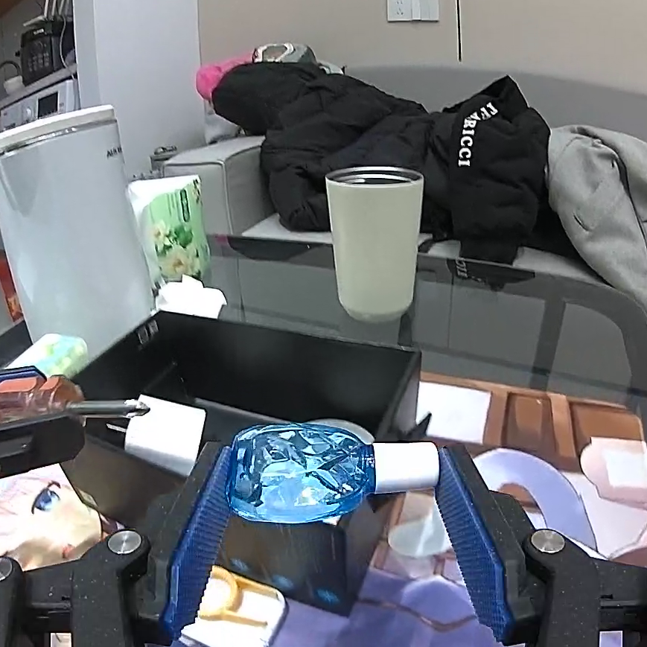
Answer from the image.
Am I right that the beige cup at pixel [373, 200] is wider than 200 millimeters? Answer yes or no. -> No.
How long does the beige cup at pixel [373, 200] measure from end to end in millimetres? Leave out the unit. -> 147
how far is the black box at pixel [249, 375] from the beige cup at pixel [373, 200] in real life
Answer in millimetres. Leave out the unit. -> 171
Which is at a greater distance from the camera, the blue bottle at pixel [290, 472] or the black box at pixel [249, 375]? -> black box
